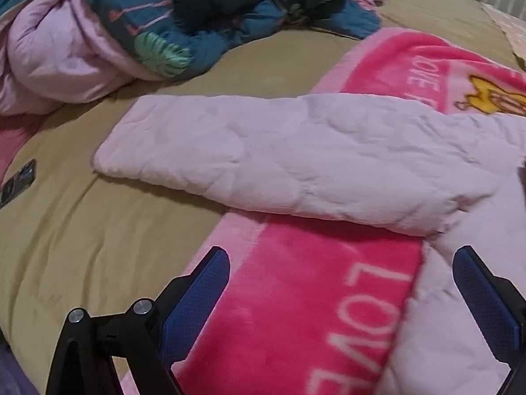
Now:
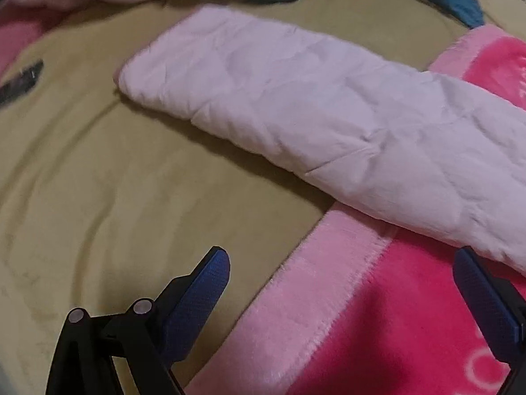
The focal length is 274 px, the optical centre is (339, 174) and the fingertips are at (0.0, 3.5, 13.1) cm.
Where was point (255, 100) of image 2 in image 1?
[171, 156]
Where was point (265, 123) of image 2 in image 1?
[175, 168]
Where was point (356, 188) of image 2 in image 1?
[230, 193]
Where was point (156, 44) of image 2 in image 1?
[112, 134]
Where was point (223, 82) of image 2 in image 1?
[153, 149]
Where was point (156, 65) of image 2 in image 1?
[115, 148]
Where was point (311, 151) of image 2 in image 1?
[201, 178]
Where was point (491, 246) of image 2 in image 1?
[328, 210]
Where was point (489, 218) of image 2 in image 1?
[323, 190]
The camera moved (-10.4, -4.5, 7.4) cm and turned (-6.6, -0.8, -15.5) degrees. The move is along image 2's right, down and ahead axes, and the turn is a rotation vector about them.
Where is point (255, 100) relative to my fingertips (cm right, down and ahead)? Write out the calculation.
In image 1: (171, 156)
Lens distortion: too large to triangulate
Estimated depth ≈ 17.3 cm
Right of the camera ≈ -5.6 cm
Down from the camera ≈ -5.0 cm
From the fingertips = (right, down, depth) - fingertips = (-5.6, -5.0, 17.3) - (0.0, 3.5, 13.1) = (-5.6, -8.5, 4.2) cm
Between the fingers? no
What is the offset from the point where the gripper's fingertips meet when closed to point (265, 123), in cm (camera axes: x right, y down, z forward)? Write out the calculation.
In image 1: (175, 168)
Lens distortion: too large to triangulate
Estimated depth ≈ 16.5 cm
Right of the camera ≈ -4.6 cm
Down from the camera ≈ -3.2 cm
From the fingertips = (right, down, depth) - fingertips = (-4.6, -3.2, 16.5) - (0.0, 3.5, 13.1) = (-4.6, -6.7, 3.4) cm
Between the fingers? no
